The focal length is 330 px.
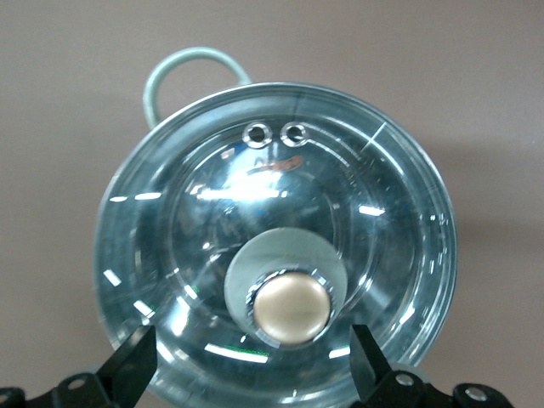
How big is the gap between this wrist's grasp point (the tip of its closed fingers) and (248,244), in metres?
0.05

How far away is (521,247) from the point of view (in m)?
0.38

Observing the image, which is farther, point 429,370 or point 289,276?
point 429,370

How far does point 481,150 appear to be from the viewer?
0.36m

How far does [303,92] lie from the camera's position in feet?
0.61

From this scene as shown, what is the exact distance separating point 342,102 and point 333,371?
18.0cm

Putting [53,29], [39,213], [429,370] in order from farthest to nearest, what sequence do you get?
1. [429,370]
2. [39,213]
3. [53,29]

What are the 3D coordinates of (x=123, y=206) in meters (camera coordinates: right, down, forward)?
(-0.095, -0.001, 0.206)

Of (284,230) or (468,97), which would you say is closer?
(284,230)

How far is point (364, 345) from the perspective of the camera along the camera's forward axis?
0.422ft

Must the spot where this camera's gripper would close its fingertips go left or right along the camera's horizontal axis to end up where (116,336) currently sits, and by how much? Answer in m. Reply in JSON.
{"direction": "left", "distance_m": 0.094}

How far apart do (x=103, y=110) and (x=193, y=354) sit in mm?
245

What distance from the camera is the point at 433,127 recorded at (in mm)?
348

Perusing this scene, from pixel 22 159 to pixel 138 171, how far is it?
8.17 inches

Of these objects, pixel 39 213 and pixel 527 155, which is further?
pixel 527 155

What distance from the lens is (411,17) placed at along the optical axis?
12.93 inches

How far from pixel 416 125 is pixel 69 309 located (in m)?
0.42

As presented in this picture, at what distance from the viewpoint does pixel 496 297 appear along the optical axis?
1.265 ft

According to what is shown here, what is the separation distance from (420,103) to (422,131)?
0.095 feet

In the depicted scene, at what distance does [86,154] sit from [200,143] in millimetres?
189

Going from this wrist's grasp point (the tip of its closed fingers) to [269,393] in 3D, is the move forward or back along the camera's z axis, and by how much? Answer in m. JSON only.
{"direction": "forward", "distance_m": 0.066}

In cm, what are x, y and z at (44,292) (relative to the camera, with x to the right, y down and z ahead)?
(-24.2, 9.0, 34.4)

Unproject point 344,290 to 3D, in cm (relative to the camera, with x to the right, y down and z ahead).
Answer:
(4.1, 4.8, 19.1)

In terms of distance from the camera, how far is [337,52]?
1.078 ft

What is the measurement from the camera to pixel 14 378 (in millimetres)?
355

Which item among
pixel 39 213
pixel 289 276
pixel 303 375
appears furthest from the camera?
pixel 39 213

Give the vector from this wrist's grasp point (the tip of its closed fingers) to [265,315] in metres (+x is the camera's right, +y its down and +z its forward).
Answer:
(0.006, -0.008, 0.002)
